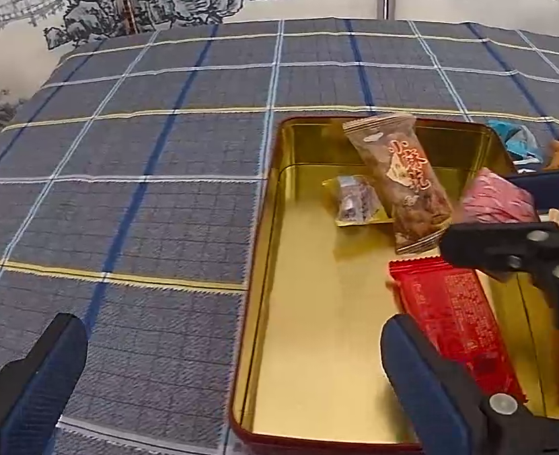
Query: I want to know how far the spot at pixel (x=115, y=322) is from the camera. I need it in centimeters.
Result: 25 centimeters
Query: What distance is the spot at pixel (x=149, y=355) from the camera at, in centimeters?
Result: 23 centimeters
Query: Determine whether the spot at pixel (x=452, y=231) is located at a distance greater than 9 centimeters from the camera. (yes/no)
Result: yes
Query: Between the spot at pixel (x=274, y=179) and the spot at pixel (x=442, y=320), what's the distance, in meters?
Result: 0.14 meters
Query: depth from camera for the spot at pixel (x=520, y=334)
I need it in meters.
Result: 0.22 meters
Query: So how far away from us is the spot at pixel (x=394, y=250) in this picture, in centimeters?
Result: 28 centimeters
